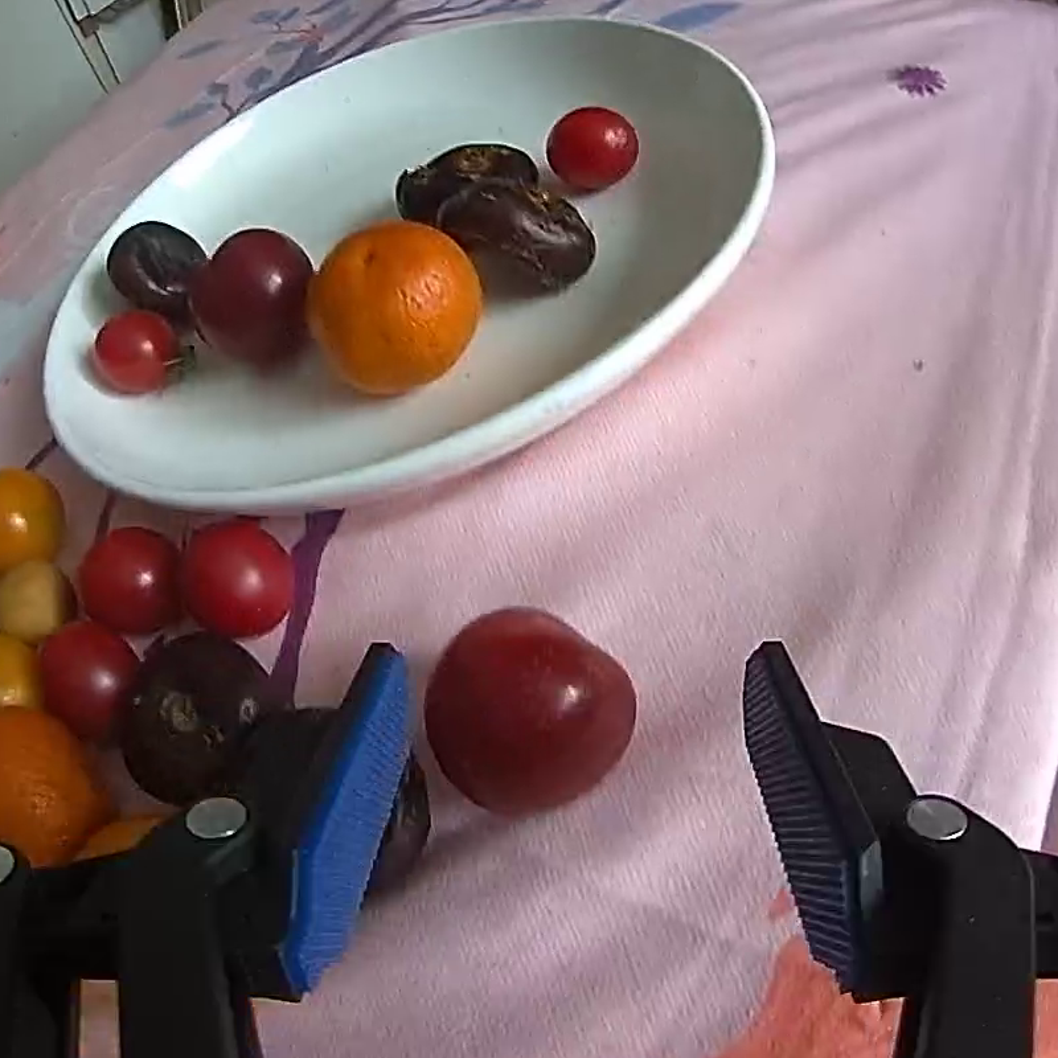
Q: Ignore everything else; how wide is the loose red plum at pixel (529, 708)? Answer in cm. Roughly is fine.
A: Approximately 4 cm.
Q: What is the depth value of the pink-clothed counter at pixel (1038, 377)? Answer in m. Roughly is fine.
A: Depth: 0.19 m.
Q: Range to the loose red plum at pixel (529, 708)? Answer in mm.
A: Around 133 mm.
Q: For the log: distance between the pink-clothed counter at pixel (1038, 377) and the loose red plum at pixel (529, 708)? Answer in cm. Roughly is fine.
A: About 16 cm apart.
